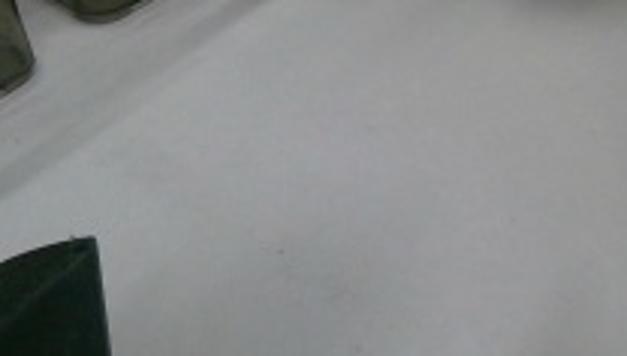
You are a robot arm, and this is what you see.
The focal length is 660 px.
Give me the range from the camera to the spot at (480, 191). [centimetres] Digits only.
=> 17.9
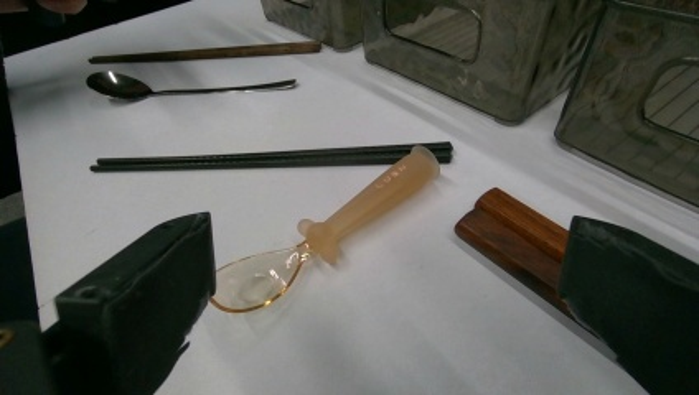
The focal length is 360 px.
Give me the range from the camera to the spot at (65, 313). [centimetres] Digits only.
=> 5.3
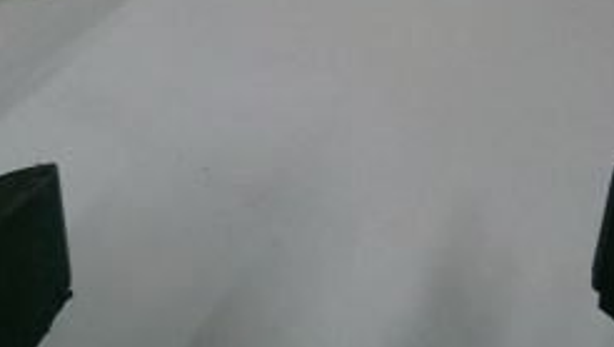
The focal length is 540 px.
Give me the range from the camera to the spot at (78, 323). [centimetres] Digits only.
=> 12.8
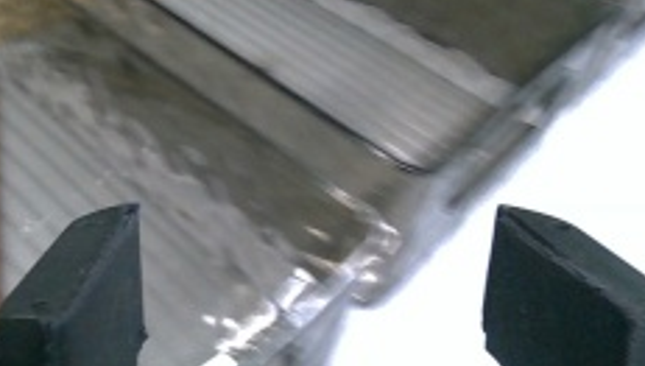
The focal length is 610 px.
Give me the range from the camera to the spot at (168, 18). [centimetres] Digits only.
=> 21.7
